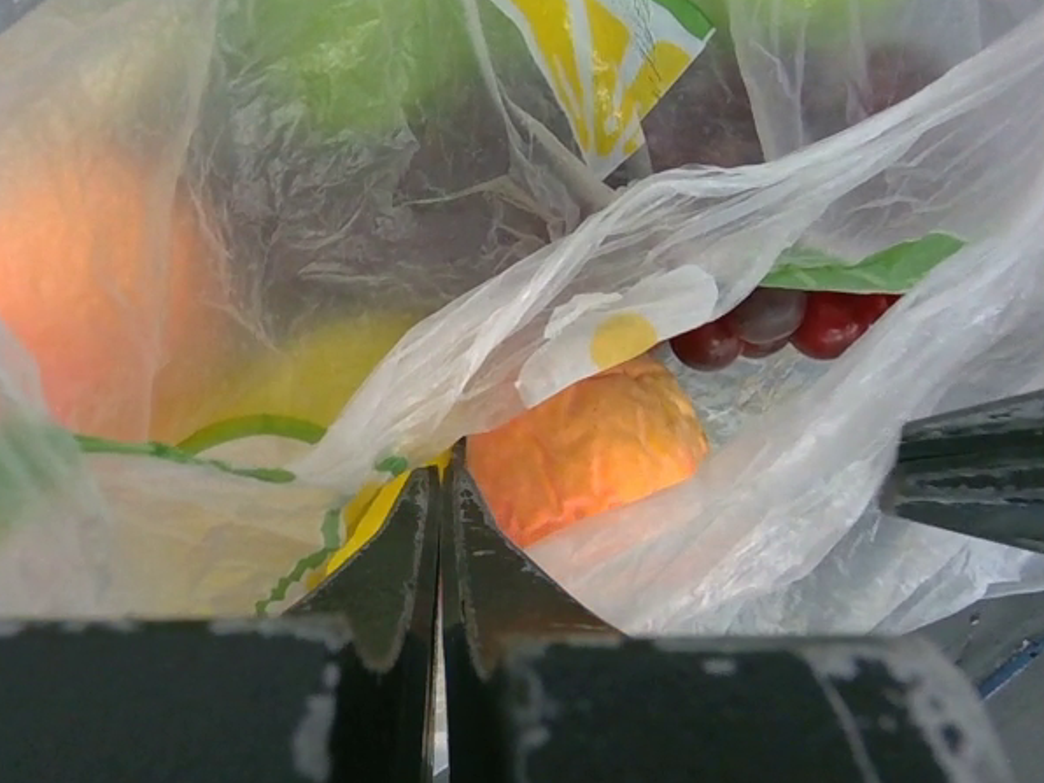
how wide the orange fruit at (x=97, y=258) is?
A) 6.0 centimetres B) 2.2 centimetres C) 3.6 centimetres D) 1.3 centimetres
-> A
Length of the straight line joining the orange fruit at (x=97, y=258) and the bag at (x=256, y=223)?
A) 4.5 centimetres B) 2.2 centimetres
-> A
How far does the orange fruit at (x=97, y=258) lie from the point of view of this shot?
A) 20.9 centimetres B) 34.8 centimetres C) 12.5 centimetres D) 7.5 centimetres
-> A
